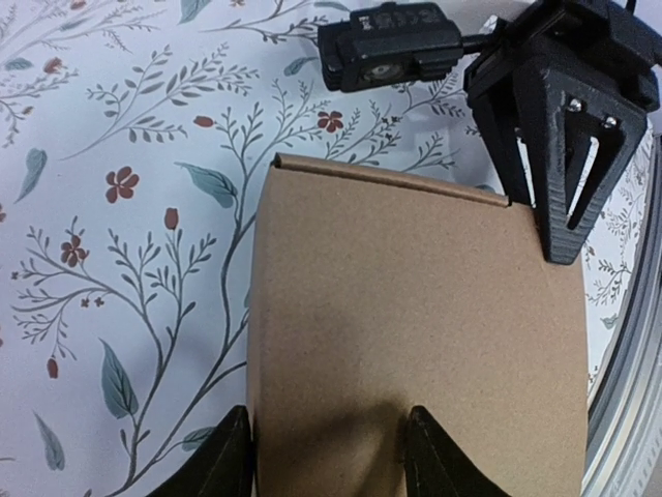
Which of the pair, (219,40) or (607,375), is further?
(607,375)

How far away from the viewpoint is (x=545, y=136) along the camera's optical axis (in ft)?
0.359

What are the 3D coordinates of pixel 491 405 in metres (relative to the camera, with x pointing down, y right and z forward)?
(0.054, 0.054, 0.100)

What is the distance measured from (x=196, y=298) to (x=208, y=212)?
3.6 cm

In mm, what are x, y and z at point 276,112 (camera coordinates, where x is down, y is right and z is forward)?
(-64, -25, 163)

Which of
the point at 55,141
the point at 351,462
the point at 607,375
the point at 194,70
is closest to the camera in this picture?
the point at 351,462

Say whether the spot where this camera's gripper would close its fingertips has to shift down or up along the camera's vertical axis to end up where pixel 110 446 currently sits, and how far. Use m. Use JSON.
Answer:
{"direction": "down", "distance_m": 0.029}

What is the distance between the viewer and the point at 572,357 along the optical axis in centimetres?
11.2

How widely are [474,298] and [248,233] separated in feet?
0.302

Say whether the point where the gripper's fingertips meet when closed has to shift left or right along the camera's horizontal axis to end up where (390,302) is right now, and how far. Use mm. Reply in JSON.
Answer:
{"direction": "right", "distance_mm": 18}

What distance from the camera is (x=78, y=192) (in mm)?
128

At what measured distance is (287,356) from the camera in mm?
90

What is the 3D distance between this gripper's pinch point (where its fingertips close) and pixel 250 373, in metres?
0.031

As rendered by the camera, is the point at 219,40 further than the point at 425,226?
Yes

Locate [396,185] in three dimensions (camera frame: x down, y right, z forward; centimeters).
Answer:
(-1.8, 2.2, 11.0)

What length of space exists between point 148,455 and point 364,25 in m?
0.183

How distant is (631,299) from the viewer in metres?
0.217

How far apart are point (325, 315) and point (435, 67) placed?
102 mm

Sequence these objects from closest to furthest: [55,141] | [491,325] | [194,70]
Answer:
[491,325] < [55,141] < [194,70]

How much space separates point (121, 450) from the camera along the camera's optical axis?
10.8cm

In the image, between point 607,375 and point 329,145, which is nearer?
point 329,145

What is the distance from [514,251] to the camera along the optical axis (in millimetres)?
116

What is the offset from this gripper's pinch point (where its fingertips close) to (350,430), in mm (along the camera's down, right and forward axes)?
(-1, 6, -4)

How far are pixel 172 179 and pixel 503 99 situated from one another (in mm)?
155

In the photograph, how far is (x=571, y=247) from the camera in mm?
119

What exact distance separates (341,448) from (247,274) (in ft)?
0.260

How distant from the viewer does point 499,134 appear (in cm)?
14.2
